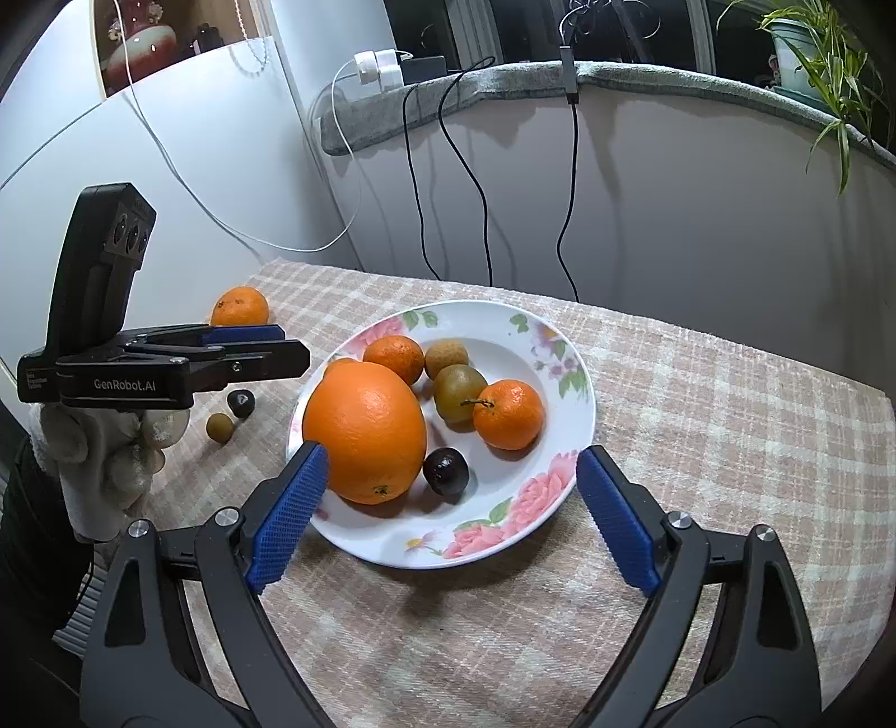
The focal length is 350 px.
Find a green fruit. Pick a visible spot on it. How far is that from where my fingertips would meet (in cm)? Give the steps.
Where the fingertips would meet: at (453, 449), depth ≈ 12.9 cm
Green fruit: at (460, 392), depth ≈ 19.1 cm
Ahead = object depth - fingertip depth = 19.1 - 12.9 = 6.2 cm
Right of the fingertips ≈ 0.4 cm
Down from the fingertips ≈ -1.5 cm
Straight-line distance = sqrt(ahead^2 + right^2 + down^2) = sqrt(6.2^2 + 0.4^2 + (-1.5)^2) = 6.4 cm
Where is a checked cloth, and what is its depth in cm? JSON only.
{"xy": [700, 426], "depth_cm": 16.7}
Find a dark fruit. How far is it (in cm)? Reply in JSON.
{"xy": [446, 472], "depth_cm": 16.3}
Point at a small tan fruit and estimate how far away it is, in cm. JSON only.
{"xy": [220, 427], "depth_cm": 23.5}
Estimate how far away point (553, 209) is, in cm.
39.5
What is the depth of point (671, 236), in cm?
32.8
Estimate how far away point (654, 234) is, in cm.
34.1
